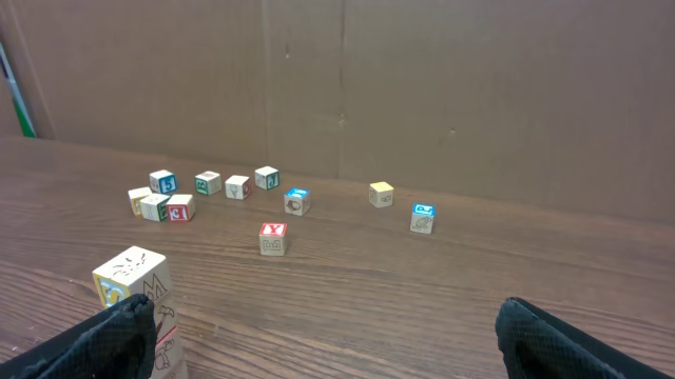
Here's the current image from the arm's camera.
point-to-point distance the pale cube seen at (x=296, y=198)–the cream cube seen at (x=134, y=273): 307 mm.
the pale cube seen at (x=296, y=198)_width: 40 mm.
